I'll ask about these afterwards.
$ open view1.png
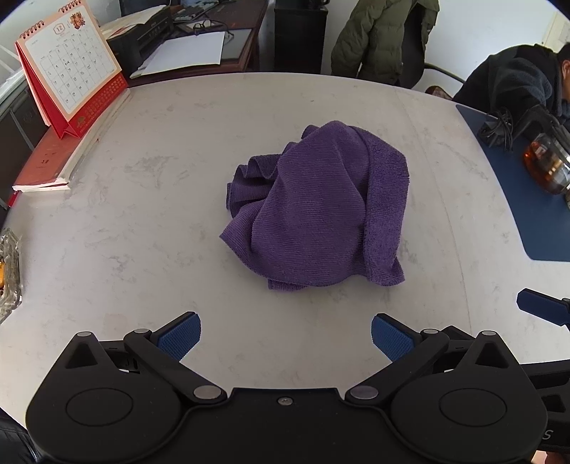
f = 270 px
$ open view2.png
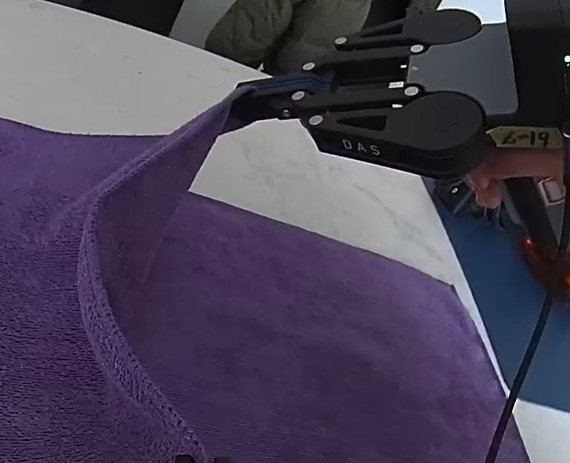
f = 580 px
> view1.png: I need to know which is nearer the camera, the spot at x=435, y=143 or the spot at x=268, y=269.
the spot at x=268, y=269
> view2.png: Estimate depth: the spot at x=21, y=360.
0.260 m
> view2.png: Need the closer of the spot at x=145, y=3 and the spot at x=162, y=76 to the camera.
the spot at x=162, y=76
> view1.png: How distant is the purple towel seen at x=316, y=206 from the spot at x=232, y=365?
0.166 m
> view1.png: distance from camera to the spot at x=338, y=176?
0.238 m
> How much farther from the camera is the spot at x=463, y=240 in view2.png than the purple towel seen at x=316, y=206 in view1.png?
0.387 m
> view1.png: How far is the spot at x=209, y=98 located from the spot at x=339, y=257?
0.385 m
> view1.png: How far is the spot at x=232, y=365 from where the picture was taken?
0.234 m
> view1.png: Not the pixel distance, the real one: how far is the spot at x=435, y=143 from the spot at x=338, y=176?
0.279 m
